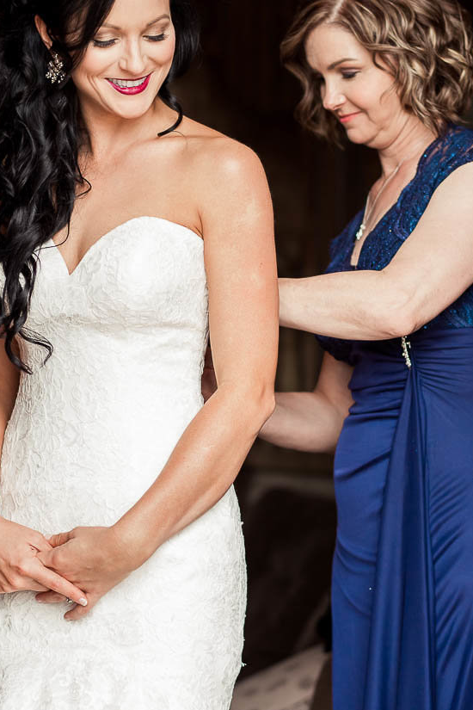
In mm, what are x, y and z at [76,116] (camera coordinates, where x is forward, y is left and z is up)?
(2106, 264, 392)

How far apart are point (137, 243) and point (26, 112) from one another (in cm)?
35

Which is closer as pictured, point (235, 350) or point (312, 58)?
point (235, 350)

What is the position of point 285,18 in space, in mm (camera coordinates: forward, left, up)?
(5176, -201, 1363)

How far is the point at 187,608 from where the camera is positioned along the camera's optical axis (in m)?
1.93

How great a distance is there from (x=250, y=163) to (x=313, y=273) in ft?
10.2

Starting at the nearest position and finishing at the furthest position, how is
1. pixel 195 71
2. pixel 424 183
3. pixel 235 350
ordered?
pixel 235 350, pixel 424 183, pixel 195 71

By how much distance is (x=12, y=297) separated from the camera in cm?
199

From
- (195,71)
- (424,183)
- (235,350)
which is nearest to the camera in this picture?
(235,350)

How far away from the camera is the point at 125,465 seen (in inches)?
76.3

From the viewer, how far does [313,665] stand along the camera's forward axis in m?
3.58

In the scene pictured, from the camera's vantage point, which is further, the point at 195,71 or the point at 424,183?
the point at 195,71

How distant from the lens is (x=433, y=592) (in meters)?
2.14

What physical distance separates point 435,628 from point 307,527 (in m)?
2.31

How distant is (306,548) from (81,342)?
2508 millimetres

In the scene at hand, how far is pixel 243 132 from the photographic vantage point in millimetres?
5552

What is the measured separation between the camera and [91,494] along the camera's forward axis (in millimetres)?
1945

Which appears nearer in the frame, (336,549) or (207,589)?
(207,589)

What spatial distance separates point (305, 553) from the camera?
170 inches

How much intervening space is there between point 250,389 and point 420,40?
0.78 metres

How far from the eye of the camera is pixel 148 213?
1.94 m

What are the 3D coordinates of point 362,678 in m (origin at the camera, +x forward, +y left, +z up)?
(2.28, -0.22, -0.57)

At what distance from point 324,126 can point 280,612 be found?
2085 millimetres
